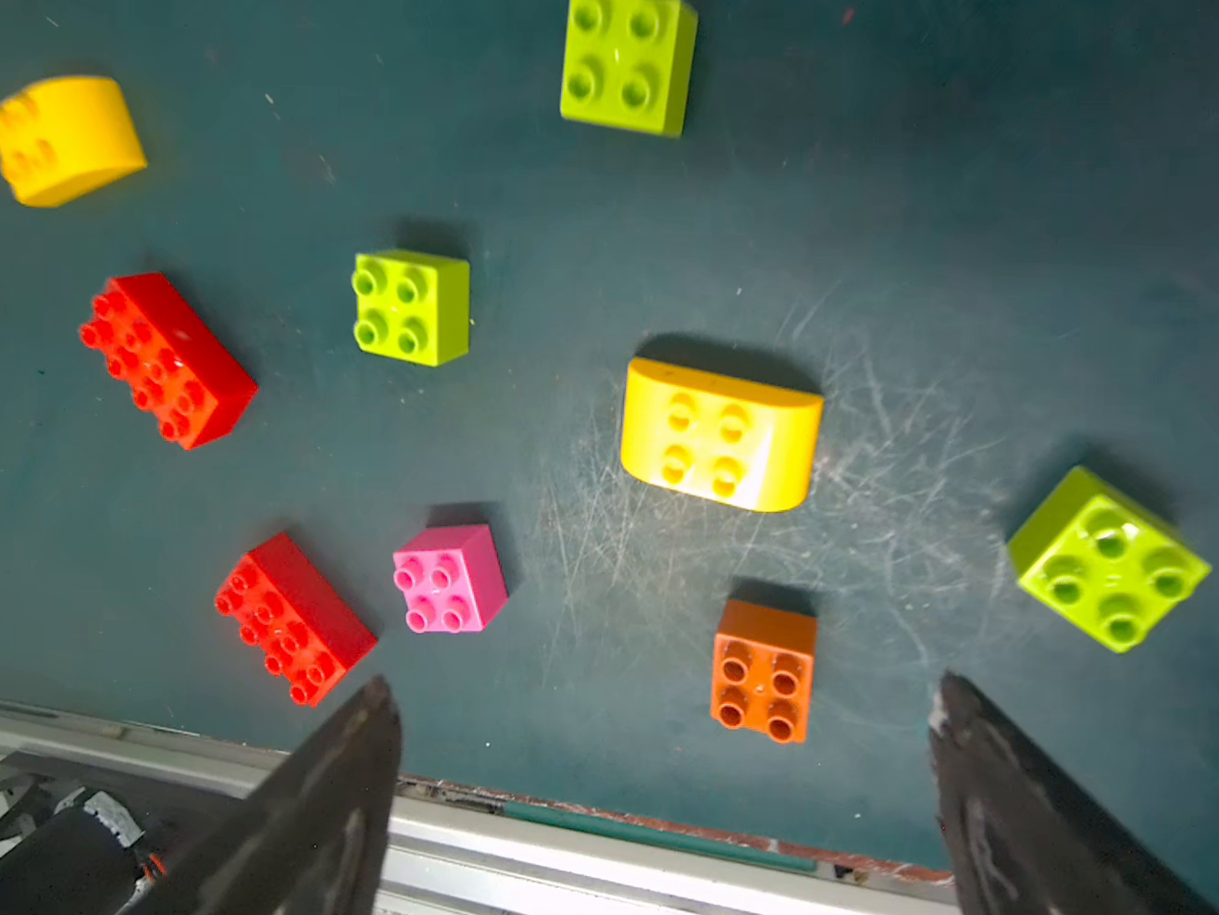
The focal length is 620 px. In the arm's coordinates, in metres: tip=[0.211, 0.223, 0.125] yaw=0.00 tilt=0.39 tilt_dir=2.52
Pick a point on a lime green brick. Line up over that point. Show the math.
Lime green brick: at (1101, 558)
Where the gripper would land: (756, 470)
Gap right in the picture ≈ 0.088 m
Gap up in the picture ≈ -0.010 m
Picture right, in the arm's axes = (cos(yaw), sin(yaw)) = (cos(0.00), sin(0.00)) = (1.000, 0.000)
Picture up, in the arm's axes = (-sin(yaw), cos(yaw)) = (0.000, 1.000)
Move = gap right × picture right + gap up × picture up = 0.088 × (1.000, 0.000) + (-0.010) × (0.000, 1.000) = (0.088, -0.010) m
New position = tip + move = (0.211, 0.223) + (0.088, -0.010) = (0.299, 0.213) m
Length of the move = √(0.088² + (-0.010)²) = 0.089 m
Lined up before moving (within 0.02 m)? 0.089 ≥ 0.02, so no
